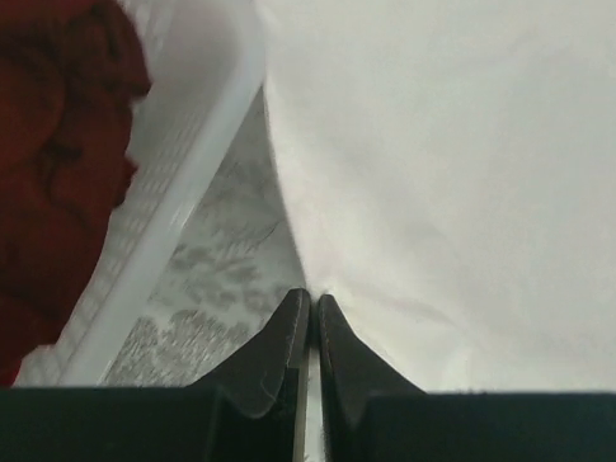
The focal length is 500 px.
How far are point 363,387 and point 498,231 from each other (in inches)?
11.51

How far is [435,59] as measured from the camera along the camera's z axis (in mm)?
344

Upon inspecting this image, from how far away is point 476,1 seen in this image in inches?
15.26

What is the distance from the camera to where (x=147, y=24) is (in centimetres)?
25.3

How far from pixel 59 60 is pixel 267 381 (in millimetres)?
210

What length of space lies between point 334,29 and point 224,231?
14.7 cm

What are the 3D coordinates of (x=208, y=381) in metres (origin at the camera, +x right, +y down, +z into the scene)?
(-0.017, 0.026, 0.084)

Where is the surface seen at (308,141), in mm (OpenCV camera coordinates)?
(0, -51, 287)

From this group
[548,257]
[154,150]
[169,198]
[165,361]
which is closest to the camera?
[169,198]

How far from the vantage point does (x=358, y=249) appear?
28.5 centimetres

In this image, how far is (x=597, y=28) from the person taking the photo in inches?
17.36

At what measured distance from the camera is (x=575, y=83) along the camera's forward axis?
0.422 meters

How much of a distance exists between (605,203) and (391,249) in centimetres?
22.2

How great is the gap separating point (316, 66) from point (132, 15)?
4.20 inches

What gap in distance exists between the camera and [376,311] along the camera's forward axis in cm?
28.0

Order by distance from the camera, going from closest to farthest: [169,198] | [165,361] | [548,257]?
[169,198] → [165,361] → [548,257]

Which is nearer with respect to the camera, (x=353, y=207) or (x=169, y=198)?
(x=169, y=198)

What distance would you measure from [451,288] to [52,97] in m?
0.245

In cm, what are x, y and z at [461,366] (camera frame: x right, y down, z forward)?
(9.6, 8.5, 30.8)

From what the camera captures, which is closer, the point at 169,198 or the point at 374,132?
the point at 169,198

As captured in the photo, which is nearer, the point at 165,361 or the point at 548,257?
the point at 165,361

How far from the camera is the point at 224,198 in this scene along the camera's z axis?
32.3cm

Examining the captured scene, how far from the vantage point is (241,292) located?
1.062 ft
